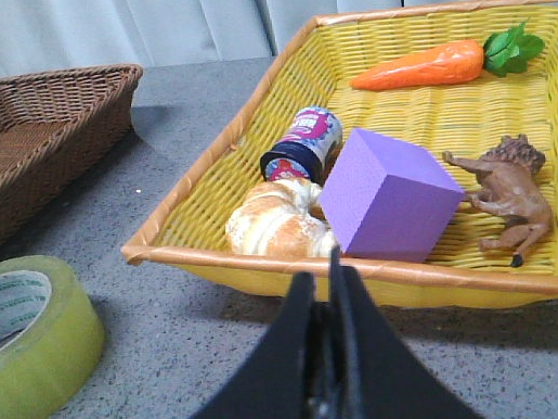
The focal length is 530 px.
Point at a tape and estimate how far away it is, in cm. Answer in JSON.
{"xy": [39, 334], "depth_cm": 30.6}
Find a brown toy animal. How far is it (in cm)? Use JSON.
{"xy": [506, 170], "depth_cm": 36.6}
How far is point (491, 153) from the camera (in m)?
0.388
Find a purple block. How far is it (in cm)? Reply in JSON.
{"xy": [390, 199], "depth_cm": 31.0}
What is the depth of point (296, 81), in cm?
54.7
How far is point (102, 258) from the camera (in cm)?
43.6
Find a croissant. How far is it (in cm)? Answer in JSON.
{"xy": [274, 223], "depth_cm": 33.7}
